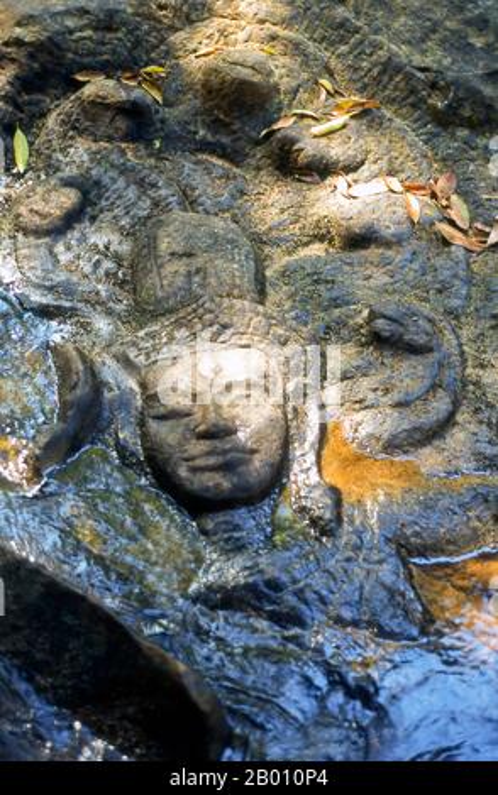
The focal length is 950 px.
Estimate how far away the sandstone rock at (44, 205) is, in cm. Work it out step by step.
Edge pixels: (13, 208), (82, 208)
Physical size ≈ 32.0 cm
Size in pixels = 82 - 13 = 69 px
Depth = focal length × physical size / size in pixels = 950 × 32.0 / 69 = 440.6 cm
